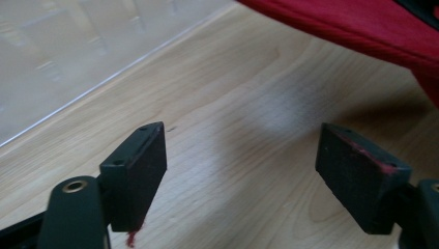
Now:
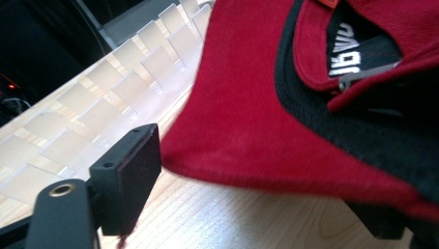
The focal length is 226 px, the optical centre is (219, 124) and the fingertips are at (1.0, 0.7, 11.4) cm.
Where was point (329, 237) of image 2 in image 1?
[318, 221]
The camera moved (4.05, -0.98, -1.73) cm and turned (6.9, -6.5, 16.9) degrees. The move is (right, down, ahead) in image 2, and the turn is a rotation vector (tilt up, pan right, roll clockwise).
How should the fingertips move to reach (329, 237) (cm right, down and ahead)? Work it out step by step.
In image 1: (318, 221)
Lens distortion: small
Corrected for the turn = (318, 221) rotated by (-6.9, 6.5, -16.9) degrees = (389, 221)
Disparity in x = 389 - 329 = 60 px
Pixels from centre = 389 - 219 = 170 px
Depth = (focal length * move right - pixels from centre * move ahead) / disparity = (226 * 4.05 - 170 * (-1.73)) / 60 = (915.3 - (-294.1)) / 60 = 1209.4 / 60 = 20.2 cm
Right of the camera ~ 10.0 cm
Down from the camera ~ 10.2 cm
Offset = (right, down, depth) - fingertips = (10.0, 10.2, 20.2) - (1.0, 0.7, 11.4) = (9.0, 9.5, 8.8) cm
Is that point where the fingertips would close? no
